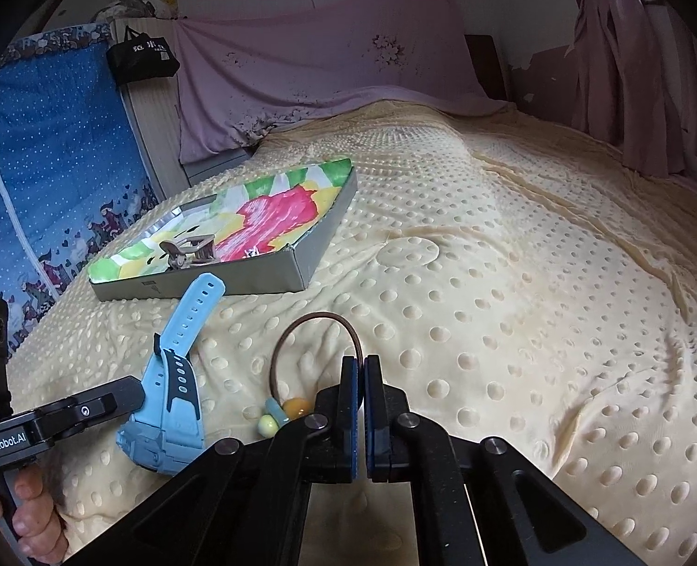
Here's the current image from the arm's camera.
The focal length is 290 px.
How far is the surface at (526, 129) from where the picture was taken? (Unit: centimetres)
80.3 centimetres.
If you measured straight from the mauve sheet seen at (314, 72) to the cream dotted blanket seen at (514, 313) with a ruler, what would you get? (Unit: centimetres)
164.9 centimetres.
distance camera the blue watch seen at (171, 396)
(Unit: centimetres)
10.6 centimetres.
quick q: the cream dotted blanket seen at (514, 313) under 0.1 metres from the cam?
No.
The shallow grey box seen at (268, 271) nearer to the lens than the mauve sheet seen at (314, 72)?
Yes.
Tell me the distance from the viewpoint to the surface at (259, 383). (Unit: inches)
5.7 inches.
